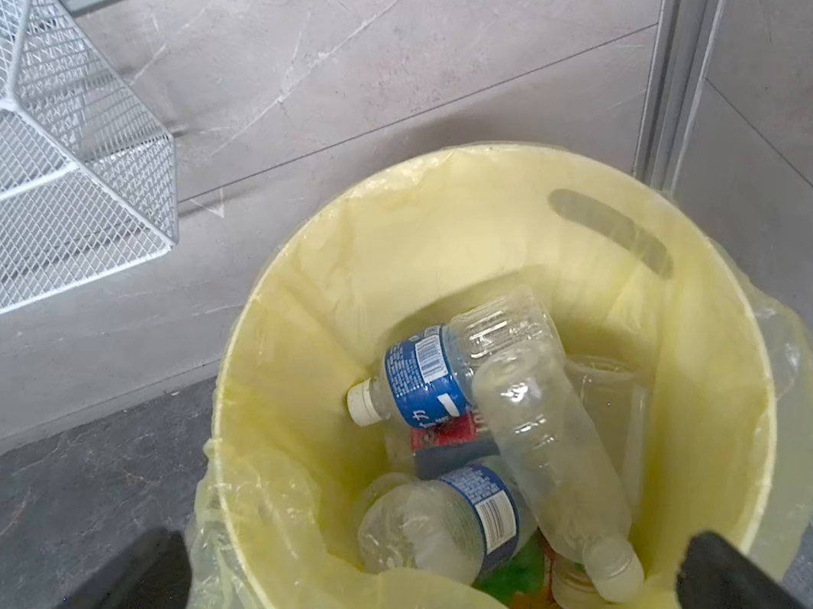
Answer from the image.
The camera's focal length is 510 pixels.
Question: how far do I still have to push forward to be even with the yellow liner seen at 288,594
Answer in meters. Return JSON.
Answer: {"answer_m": 0.070}

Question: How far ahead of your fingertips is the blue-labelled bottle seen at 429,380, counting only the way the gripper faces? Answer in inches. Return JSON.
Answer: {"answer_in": 8.5}

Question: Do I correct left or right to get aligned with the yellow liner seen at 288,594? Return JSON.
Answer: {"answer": "left"}

